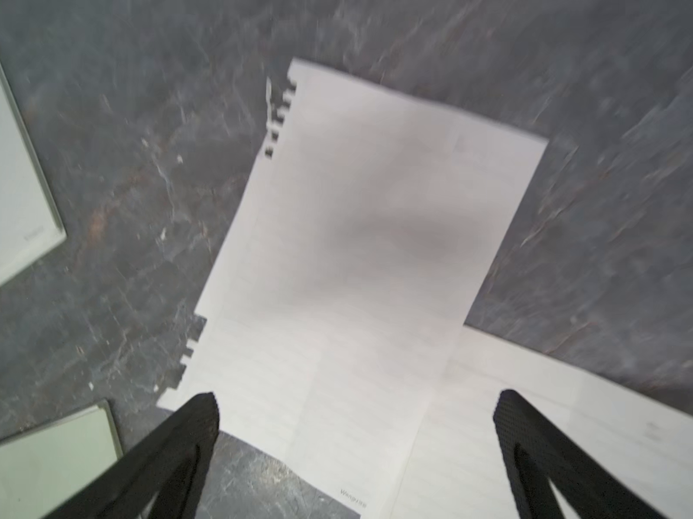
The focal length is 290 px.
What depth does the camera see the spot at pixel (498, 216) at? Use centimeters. 15.8
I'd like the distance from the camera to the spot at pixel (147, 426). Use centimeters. 20.2
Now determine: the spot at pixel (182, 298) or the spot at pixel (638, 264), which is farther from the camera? spot at pixel (182, 298)
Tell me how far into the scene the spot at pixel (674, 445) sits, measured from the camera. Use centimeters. 13.8
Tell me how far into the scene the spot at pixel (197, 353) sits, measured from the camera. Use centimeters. 19.5
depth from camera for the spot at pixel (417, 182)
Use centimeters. 16.8
